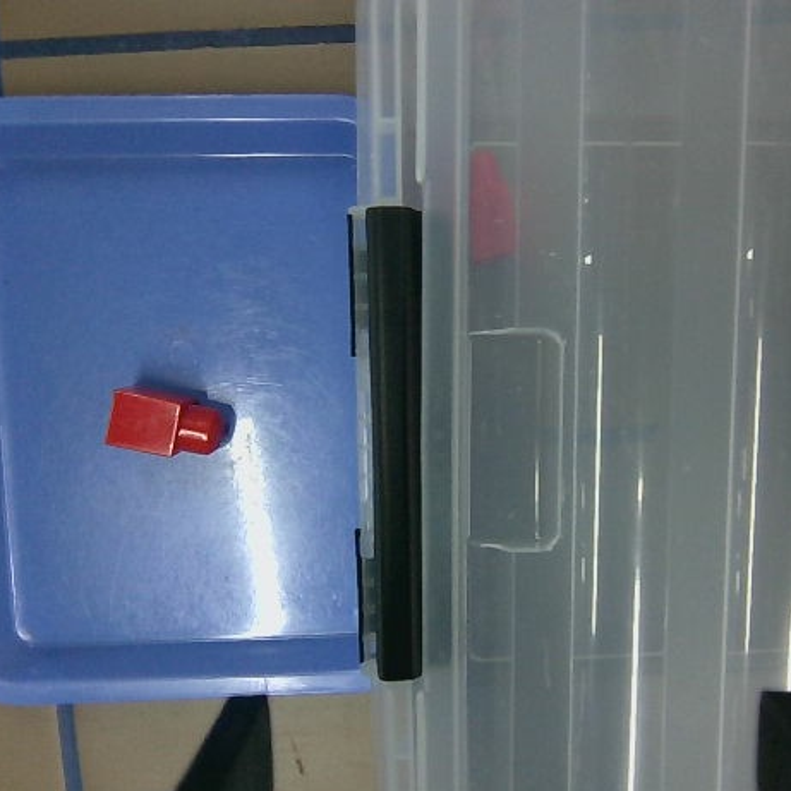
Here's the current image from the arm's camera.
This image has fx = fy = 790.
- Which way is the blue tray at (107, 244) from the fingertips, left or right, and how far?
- Left 211 mm.
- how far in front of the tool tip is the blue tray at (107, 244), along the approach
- About 304 mm.
